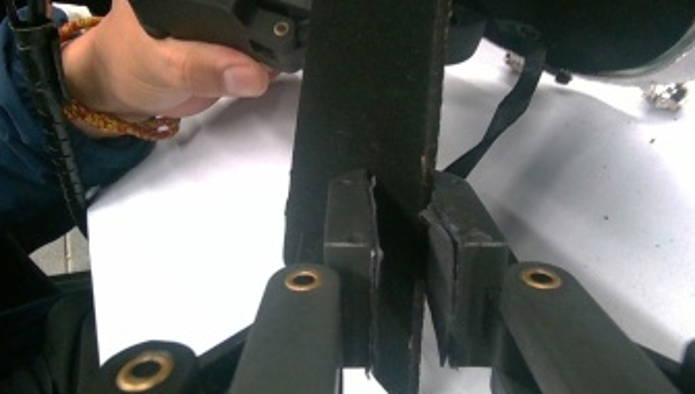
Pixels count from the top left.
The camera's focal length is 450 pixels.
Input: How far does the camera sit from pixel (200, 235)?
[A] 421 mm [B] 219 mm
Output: [B]
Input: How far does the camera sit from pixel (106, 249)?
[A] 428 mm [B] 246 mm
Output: [B]
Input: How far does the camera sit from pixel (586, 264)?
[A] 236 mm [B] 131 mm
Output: [B]
